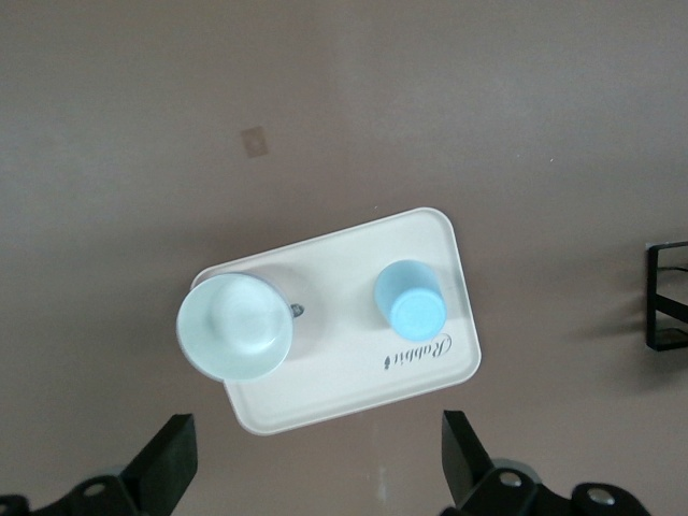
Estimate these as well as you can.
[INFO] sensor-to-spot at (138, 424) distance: 52.0 cm
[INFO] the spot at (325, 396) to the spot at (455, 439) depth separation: 38.5 cm
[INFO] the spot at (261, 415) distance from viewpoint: 51.9 cm
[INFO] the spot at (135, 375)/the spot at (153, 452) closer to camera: The spot at (153, 452)
